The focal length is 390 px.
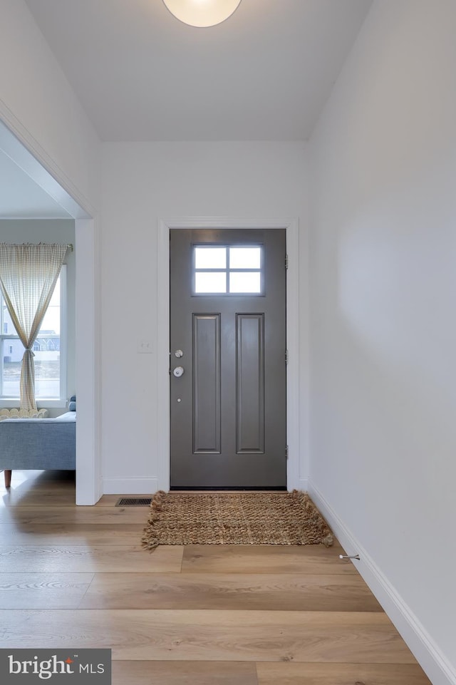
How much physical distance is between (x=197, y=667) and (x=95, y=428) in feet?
5.83

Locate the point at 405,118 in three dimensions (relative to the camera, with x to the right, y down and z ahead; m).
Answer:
(0.68, -0.86, 1.52)

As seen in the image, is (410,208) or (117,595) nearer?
(410,208)

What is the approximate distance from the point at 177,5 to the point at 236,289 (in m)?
1.80

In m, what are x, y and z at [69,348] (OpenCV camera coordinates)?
(-1.90, 0.08, 4.72)

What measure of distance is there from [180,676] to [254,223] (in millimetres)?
2694

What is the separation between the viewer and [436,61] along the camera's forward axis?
1.30 meters

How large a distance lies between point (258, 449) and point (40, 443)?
67.7 inches

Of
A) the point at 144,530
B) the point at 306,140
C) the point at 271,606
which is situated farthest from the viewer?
the point at 306,140

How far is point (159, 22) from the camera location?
6.26 ft

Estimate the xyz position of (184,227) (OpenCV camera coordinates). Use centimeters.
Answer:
(-33, -89, 305)

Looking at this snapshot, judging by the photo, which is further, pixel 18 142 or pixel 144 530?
pixel 144 530

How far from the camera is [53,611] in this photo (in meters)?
1.68

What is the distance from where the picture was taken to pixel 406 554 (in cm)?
150

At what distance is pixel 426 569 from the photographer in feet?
4.44

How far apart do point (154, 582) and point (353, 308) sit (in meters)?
1.69

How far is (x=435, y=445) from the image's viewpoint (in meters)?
1.31

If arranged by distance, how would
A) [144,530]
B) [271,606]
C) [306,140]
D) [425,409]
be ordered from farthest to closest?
[306,140], [144,530], [271,606], [425,409]

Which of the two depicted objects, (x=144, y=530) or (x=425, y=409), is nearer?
(x=425, y=409)

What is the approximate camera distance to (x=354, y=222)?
2.08m

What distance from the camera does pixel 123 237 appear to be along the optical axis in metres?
3.02

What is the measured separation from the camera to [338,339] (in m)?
2.31

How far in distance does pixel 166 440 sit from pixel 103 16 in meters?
2.58
